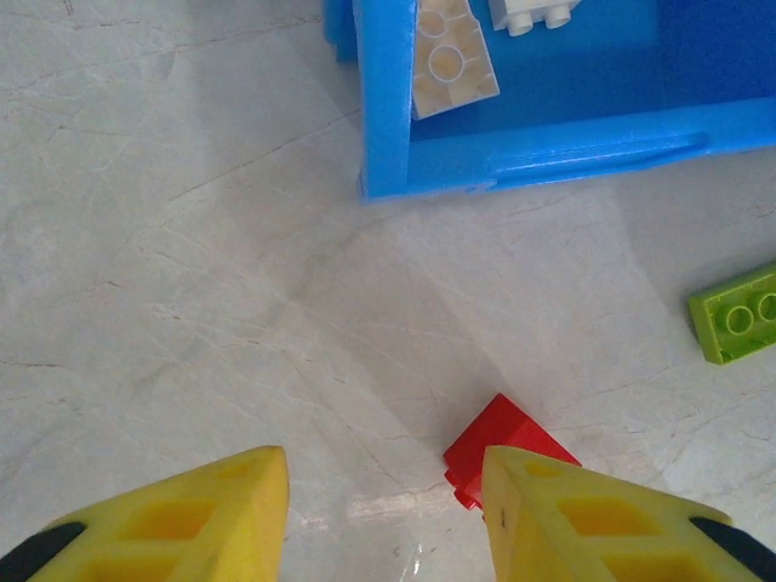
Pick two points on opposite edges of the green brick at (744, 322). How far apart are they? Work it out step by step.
True size ≈ 3.4 cm
Endpoints: (729, 281), (755, 350)
Size in the image = √((755 - 729)² + (350 - 281)²) = 74 px
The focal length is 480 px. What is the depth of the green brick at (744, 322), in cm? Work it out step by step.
Distance from the camera = focal length × true size / size in the image = 480 × 3.4 / 74 = 22.1 cm
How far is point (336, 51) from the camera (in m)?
0.183
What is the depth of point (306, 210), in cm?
19.4
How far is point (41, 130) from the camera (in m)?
0.180
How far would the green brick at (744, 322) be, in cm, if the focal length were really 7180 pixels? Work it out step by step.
Distance from the camera = focal length × true size / size in the image = 7180 × 3.4 / 74 = 329.9 cm
